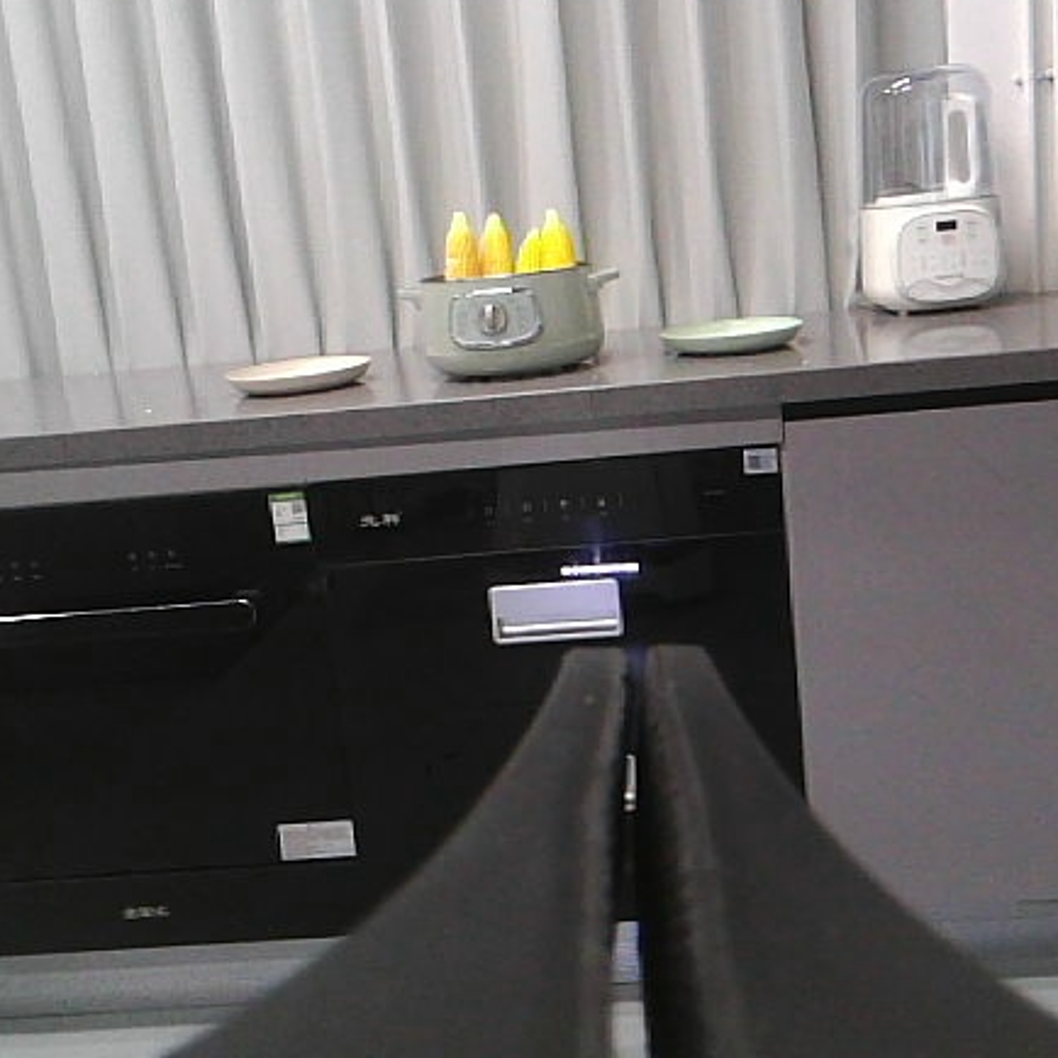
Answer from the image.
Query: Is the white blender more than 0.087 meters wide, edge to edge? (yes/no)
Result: Yes.
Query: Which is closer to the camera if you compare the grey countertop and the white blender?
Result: The grey countertop.
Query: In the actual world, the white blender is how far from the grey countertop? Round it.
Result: 0.5 meters.
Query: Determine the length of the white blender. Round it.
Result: 0.4 meters.
